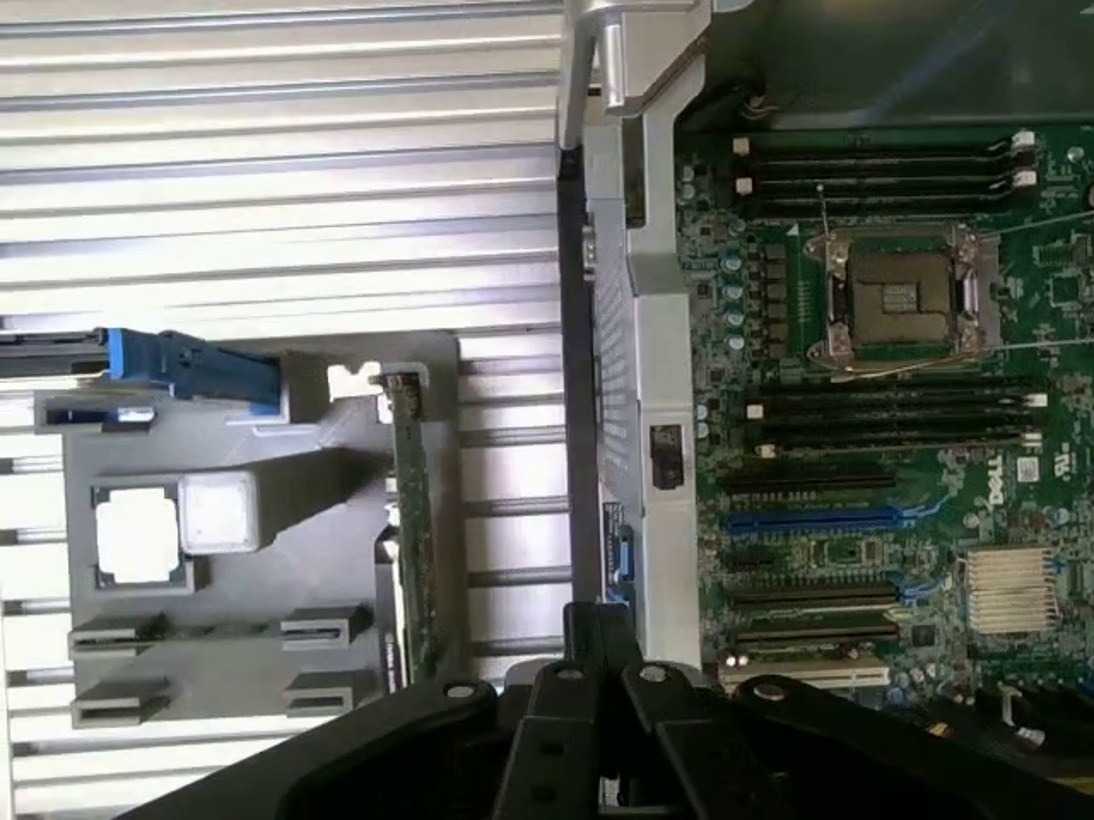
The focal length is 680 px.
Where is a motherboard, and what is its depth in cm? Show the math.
Pixel: (891, 281)
Edges: (883, 130), (896, 706)
Size in the image = sqrt((896 - 883)**2 + (706 - 130)**2) = 576 px
Physical size ~ 30.5 cm
Depth = focal length * physical size / size in the image = 680 * 30.5 / 576 = 36.0 cm
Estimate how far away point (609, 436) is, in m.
0.29
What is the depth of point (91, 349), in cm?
22.0
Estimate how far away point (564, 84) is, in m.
0.27
